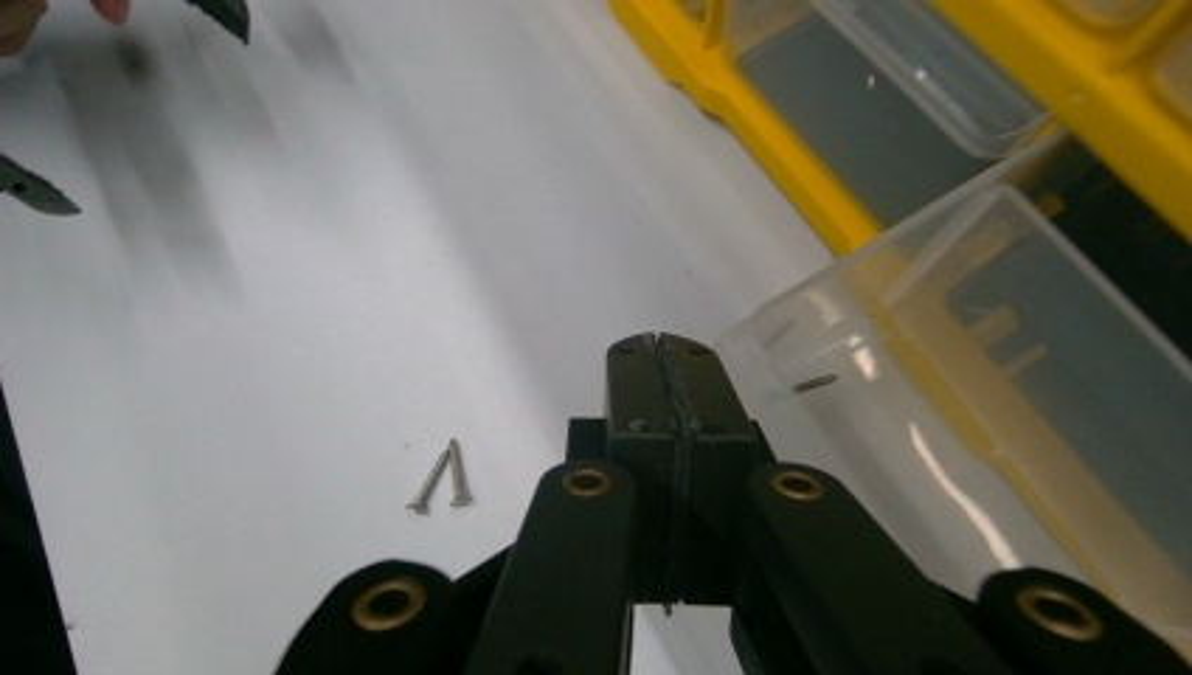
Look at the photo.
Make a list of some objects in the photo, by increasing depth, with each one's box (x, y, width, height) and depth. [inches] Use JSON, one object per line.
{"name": "yellow organizer case", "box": [933, 0, 259, 242], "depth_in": 4.6}
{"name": "clear plastic bin", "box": [812, 0, 237, 158], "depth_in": 5.8}
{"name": "clear plastic bin", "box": [717, 186, 475, 469], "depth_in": 7.3}
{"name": "clear plastic bin", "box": [725, 0, 270, 228], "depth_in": 7.4}
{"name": "silver screw", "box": [447, 439, 25, 67], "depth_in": 8.7}
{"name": "yellow organizer case", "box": [610, 0, 270, 253], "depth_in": 9.6}

